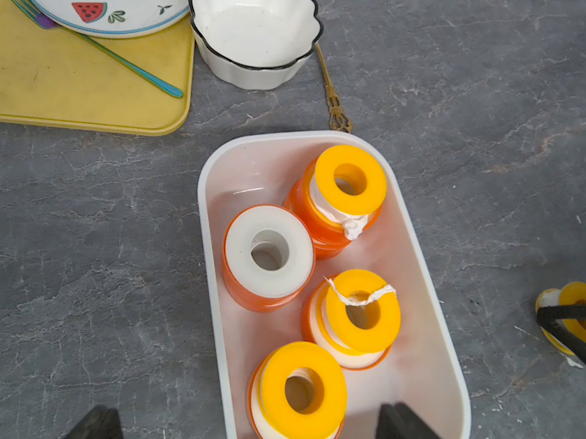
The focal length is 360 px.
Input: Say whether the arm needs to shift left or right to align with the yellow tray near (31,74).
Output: left
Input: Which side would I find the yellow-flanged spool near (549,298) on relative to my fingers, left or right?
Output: right
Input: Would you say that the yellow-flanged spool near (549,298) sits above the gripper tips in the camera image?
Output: Yes
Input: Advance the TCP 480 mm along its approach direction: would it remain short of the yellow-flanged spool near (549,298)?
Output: No
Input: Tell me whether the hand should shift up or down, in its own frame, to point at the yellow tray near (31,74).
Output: up
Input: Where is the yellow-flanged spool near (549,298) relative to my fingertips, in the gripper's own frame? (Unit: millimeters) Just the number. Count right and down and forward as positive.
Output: (283, 129, 205)
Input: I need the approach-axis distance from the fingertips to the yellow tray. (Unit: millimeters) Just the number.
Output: 318
